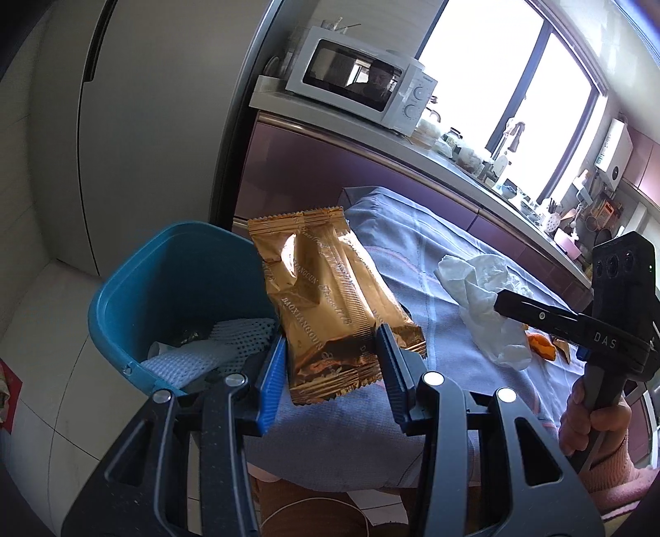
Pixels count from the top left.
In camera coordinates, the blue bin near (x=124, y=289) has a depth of 200 mm.
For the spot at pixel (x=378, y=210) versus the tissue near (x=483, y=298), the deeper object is the spot at pixel (x=378, y=210).
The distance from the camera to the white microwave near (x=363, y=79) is 636 mm.
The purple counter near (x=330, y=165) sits 631 mm from the camera.
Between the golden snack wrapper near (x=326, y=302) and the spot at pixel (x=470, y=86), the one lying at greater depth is the spot at pixel (x=470, y=86).
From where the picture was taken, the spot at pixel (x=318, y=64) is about 605 mm away.
